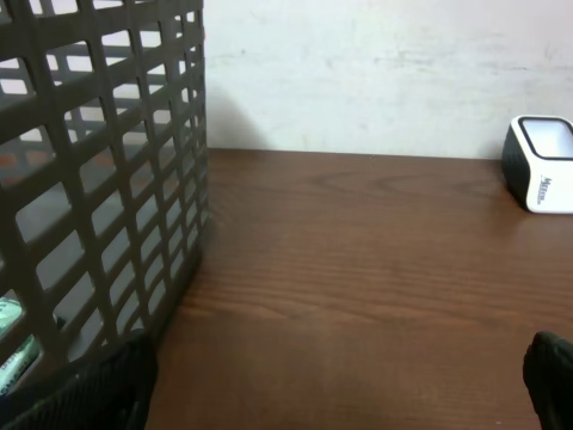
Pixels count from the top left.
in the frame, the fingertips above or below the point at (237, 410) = above
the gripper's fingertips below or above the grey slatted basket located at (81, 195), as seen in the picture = below
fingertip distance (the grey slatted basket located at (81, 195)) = 14.0 centimetres
